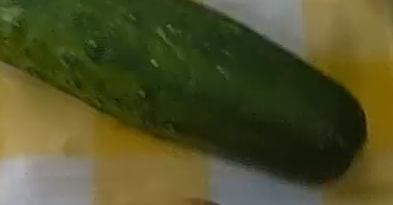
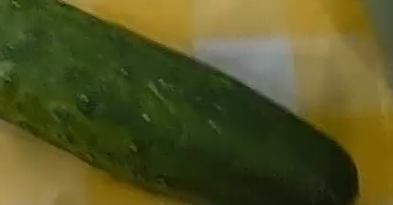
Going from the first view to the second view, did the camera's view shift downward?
no

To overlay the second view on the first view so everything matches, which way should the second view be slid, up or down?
up

